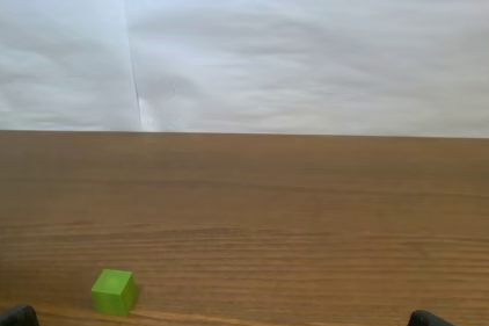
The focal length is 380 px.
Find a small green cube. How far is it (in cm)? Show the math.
Pixel: (114, 289)
Edges: (92, 292), (136, 292)
Size in pixels = 136 − 92 = 44 px
True size ≈ 3.6 cm
Distance = focal length × true size ÷ size in pixels = 380 × 3.6 ÷ 44 = 31.1 cm
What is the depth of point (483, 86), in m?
0.549
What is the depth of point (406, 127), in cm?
59.8
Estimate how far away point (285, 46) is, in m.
0.552
